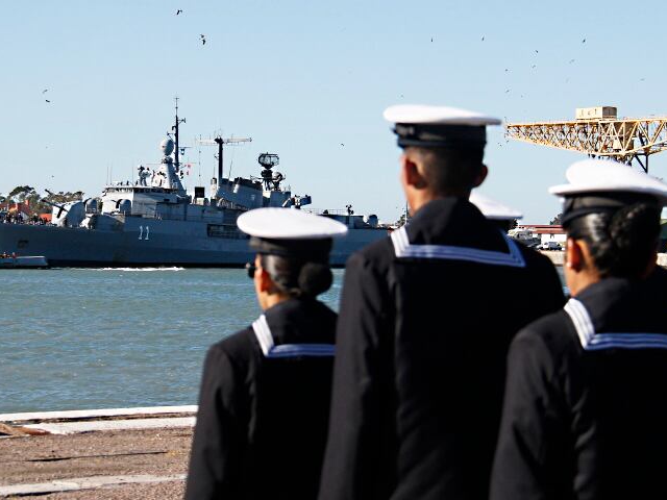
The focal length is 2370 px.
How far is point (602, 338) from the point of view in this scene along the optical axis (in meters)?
4.67

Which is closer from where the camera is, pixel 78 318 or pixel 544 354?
pixel 544 354

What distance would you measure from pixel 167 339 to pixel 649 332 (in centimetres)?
5255

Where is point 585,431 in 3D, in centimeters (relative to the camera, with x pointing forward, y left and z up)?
(457, -49, -35)

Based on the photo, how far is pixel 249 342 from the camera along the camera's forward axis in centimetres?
580

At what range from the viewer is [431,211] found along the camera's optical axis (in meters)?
5.28

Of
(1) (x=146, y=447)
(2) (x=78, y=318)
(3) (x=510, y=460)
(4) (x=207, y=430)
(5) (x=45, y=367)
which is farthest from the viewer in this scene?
(2) (x=78, y=318)

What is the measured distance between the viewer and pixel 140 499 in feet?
39.0

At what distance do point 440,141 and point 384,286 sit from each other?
481 millimetres

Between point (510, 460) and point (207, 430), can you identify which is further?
point (207, 430)

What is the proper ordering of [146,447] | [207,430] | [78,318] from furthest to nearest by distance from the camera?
[78,318] > [146,447] > [207,430]

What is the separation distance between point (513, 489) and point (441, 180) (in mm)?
1147

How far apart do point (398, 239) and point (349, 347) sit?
0.32 meters

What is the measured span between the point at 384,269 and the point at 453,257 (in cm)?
25

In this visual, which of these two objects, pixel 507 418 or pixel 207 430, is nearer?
pixel 507 418

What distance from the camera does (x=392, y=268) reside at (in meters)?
5.07

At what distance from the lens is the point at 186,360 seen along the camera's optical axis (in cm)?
4662

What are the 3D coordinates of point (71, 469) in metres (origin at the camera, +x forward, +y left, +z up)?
(13.49, 1.49, -1.25)

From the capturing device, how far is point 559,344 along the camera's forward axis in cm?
455

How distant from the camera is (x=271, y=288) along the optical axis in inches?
237

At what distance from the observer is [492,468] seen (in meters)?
4.94

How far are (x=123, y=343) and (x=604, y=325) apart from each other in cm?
5052

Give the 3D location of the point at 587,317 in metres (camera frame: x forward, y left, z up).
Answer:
(4.68, -0.50, -0.13)
